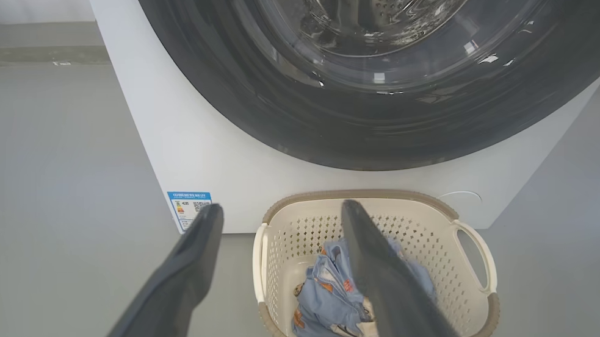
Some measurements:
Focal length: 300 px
The spot at pixel [23, 19] has a depth from the camera of 0.965 meters.
The additional distance from the camera to the spot at pixel [96, 319], beyond the spot at pixel [386, 0], is 0.107 meters.
Between the spot at pixel [257, 114] and the spot at pixel [233, 161], the lens is nearest to the spot at pixel [257, 114].
The spot at pixel [386, 0] and the spot at pixel [308, 54] sit about 0.108 meters from each other.
